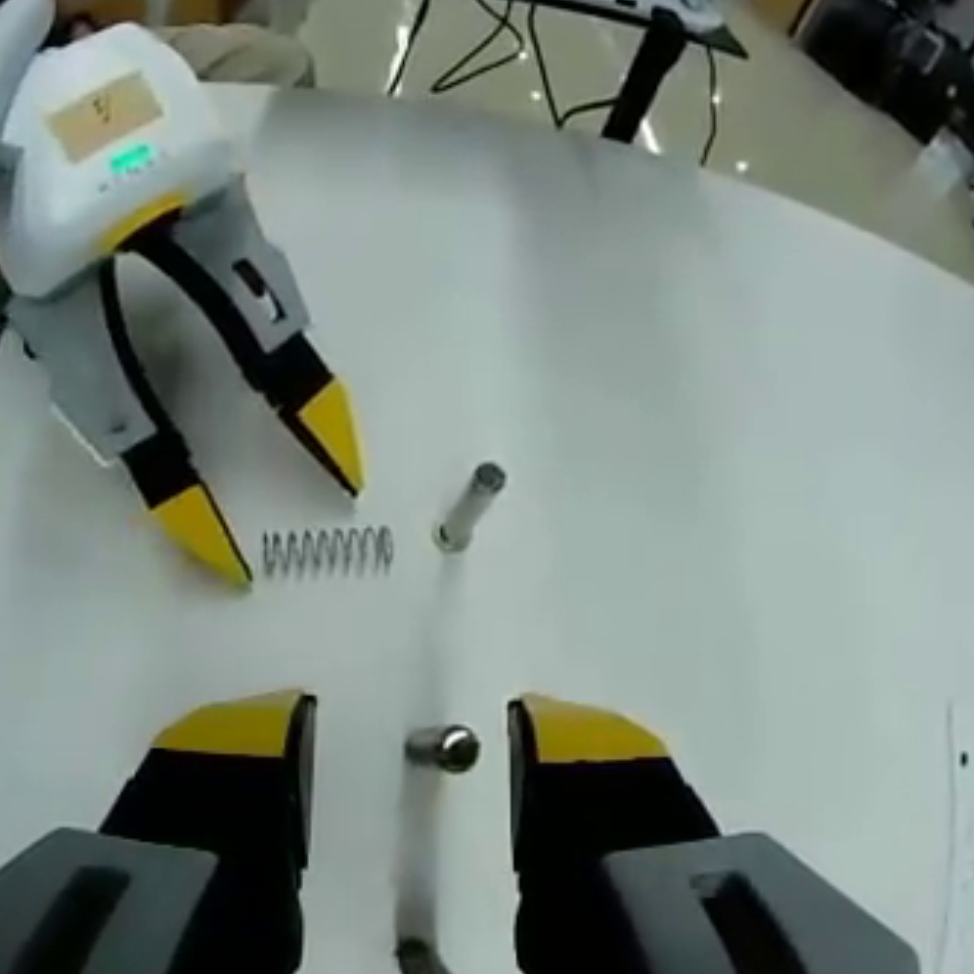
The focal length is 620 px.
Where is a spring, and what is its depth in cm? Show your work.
Position in the image: (321, 550)
Opposite edges: (262, 553), (391, 549)
Span in the image = √((391 - 262)² + (553 - 549)²) = 129 px
Actual span ≈ 5.3 cm
Depth = focal length × actual span / span in the image = 620 × 5.3 / 129 = 25.5 cm
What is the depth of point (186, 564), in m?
0.239
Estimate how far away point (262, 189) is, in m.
0.353
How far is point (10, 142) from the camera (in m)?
0.111
